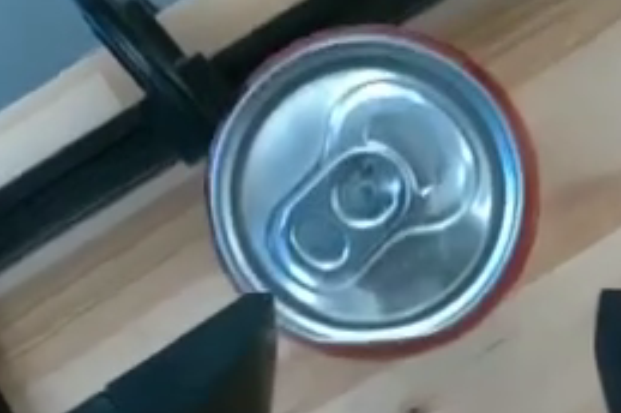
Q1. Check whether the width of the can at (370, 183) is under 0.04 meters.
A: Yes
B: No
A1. B: No

